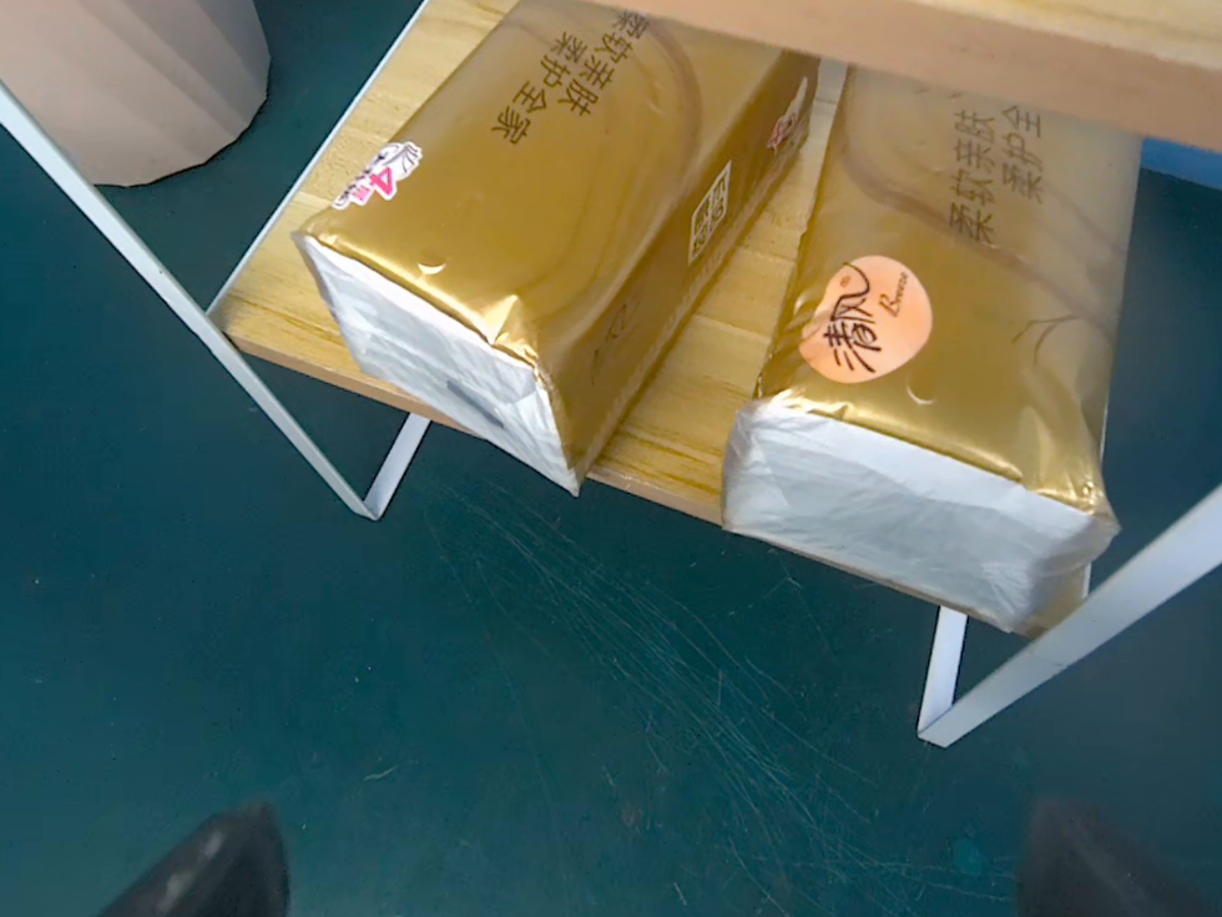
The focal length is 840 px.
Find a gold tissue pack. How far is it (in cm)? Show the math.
Position in the image: (919, 436)
Edges: (789, 292), (1106, 394)
Size in pixels = √((1106 − 789)² + (394 − 292)²) = 333 px
Actual size ≈ 7.2 cm
Depth = focal length × actual size ÷ size in pixels = 840 × 7.2 ÷ 333 = 18.2 cm
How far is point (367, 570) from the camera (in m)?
0.42
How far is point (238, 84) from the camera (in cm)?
51.2
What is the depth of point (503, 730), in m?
0.38
